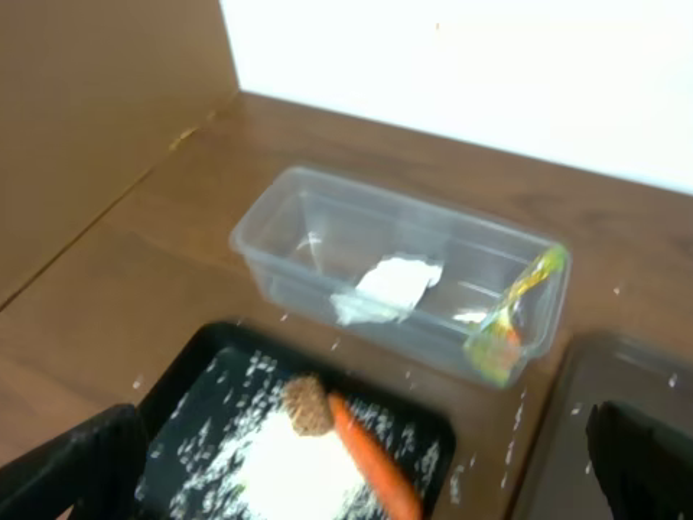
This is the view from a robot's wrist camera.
Q1. Starting from the current fingertip position, how should the arm move in the gripper frame to reach the carrot? Answer in a sentence.
A1. It needs 2.2 centimeters to the right, 26.4 centimeters down and 18.6 centimeters forward.

Q2. How much approach distance remains between the fingertips and the black tray at pixel (202,387)? Tell me briefly.
A2. About 28.9 centimeters.

Q3. left or right for the black tray at pixel (202,387)
Tell me briefly.
A3. Left!

